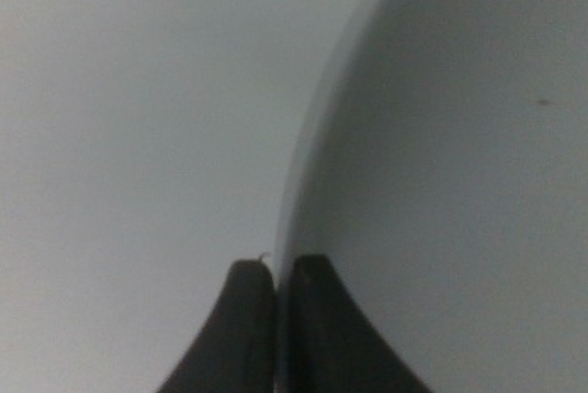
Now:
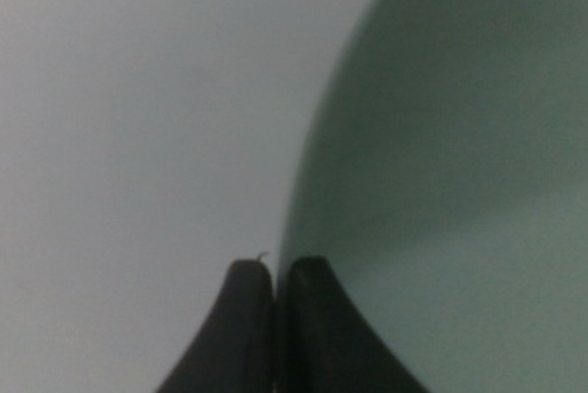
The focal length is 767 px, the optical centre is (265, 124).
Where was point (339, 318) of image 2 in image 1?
on the gripper
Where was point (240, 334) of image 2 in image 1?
on the gripper
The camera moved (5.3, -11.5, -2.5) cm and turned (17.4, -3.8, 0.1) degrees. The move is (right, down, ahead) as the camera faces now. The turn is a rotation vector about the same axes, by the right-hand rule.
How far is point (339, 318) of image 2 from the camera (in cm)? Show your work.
In image 1: it moves with the camera, so can't triangulate
Depth by eye ~ 9.4 cm
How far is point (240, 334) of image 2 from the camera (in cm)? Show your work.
In image 1: it moves with the camera, so can't triangulate
Depth by eye ~ 9.1 cm
